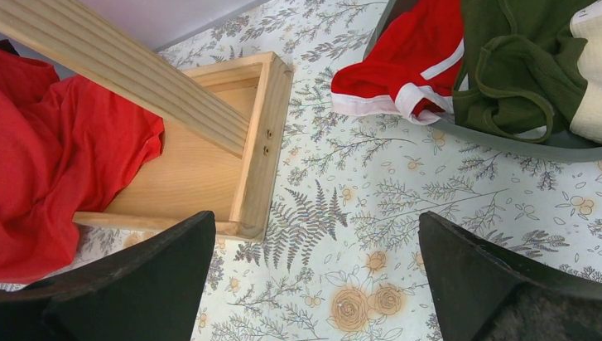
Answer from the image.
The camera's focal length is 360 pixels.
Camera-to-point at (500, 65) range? 31.3 centimetres
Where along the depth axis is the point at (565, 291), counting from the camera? 6.4 centimetres
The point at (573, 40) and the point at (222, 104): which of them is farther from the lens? the point at (222, 104)
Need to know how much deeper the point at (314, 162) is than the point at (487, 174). 10.4 centimetres
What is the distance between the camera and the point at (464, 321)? 10.0 centimetres
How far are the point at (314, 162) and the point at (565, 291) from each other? 37.8 centimetres
